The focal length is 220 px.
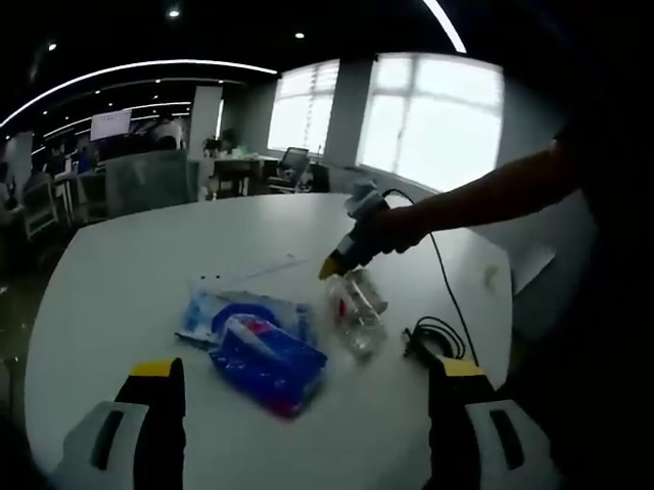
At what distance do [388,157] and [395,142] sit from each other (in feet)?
0.68

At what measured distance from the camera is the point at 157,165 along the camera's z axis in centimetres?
74.3

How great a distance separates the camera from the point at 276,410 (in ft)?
0.71

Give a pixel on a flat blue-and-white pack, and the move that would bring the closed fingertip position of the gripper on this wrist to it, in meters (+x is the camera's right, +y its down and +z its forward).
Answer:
(230,306), offset (-0.147, 0.031, 0.208)

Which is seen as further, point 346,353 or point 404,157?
point 404,157

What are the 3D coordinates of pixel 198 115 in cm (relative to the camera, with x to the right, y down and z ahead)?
(-279.5, -325.5, 361.4)

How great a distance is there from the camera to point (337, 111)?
2469 millimetres

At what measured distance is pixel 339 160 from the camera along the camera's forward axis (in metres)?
2.67

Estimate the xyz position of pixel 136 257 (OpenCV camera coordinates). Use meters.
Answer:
(-0.487, 0.001, 0.422)

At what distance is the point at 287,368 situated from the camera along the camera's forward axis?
238 mm

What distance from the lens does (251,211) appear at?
73.8 cm

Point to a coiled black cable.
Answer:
(433, 331)

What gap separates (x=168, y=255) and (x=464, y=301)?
2.555ft

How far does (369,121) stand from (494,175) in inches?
101.77

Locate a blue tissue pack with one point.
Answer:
(268, 352)

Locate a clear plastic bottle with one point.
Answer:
[359,311]

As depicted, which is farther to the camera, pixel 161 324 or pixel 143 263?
pixel 143 263

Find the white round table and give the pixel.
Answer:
(133, 265)

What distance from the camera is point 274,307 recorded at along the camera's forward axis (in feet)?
1.14

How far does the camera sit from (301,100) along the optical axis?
296.0cm

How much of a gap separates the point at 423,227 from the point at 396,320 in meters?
0.18
